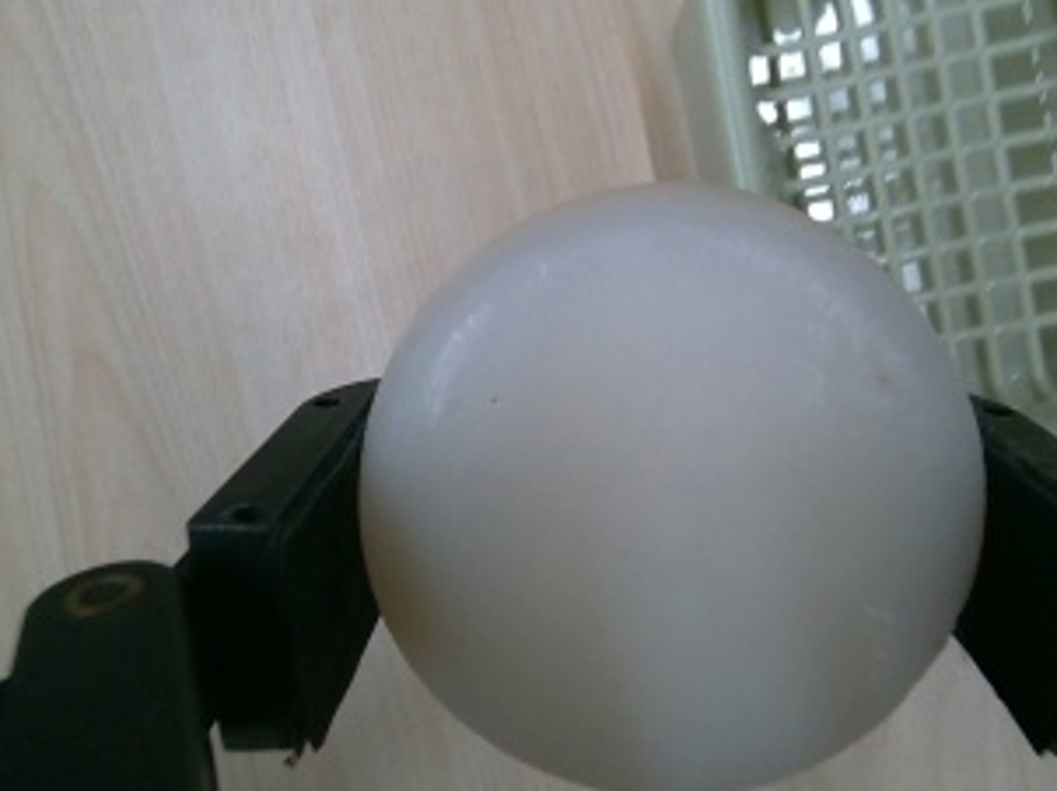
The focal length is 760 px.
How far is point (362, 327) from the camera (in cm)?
18.8
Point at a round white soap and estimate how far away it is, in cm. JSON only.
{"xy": [673, 484], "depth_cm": 6.9}
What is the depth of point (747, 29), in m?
0.149
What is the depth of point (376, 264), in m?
0.187
